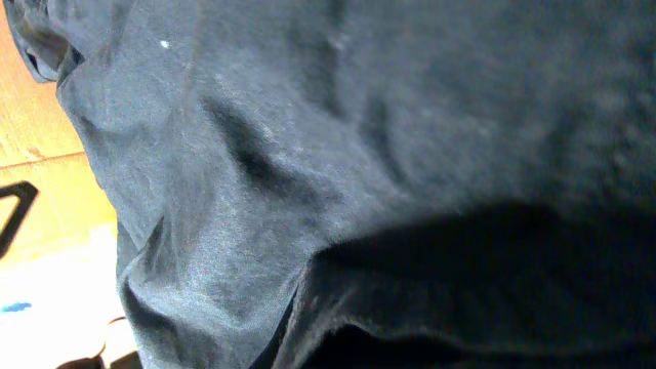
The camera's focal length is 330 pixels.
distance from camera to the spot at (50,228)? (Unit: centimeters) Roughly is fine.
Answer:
About 76 cm.
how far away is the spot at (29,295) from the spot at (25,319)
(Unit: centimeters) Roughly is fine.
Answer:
About 6 cm.
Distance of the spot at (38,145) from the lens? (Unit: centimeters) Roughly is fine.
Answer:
About 69 cm.
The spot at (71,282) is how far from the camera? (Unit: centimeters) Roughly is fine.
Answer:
About 81 cm.
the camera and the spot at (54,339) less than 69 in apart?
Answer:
Yes.
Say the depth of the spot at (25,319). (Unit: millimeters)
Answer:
About 778 mm.
